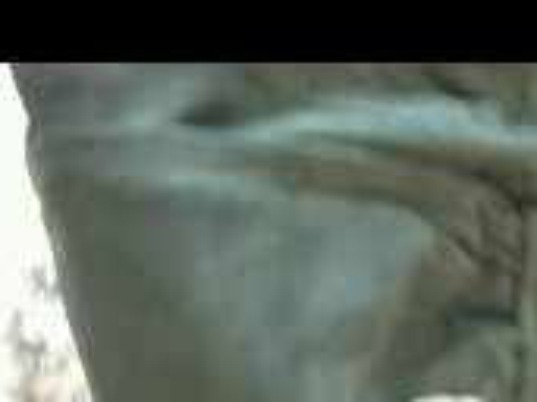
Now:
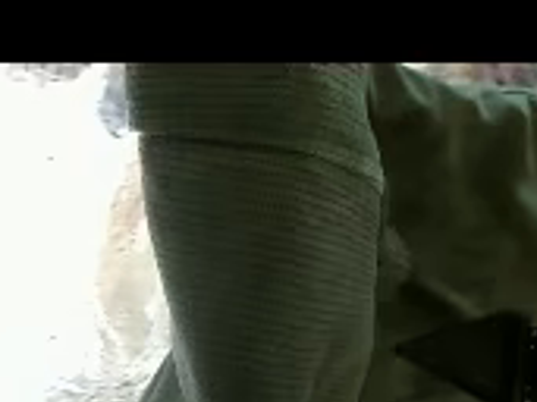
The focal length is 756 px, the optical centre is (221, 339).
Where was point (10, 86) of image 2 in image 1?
out of view
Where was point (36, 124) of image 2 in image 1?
out of view
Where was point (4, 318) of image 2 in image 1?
out of view
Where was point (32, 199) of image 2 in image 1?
out of view
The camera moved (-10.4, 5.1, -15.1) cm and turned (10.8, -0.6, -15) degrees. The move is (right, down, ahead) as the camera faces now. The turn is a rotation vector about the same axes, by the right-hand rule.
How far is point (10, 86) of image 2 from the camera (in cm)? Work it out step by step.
Match in image 1: out of view, so can't triangulate
Depth by eye ≈ 37.0 cm
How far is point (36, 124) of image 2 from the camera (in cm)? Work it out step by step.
Match in image 1: out of view, so can't triangulate
Depth by eye ≈ 37.8 cm
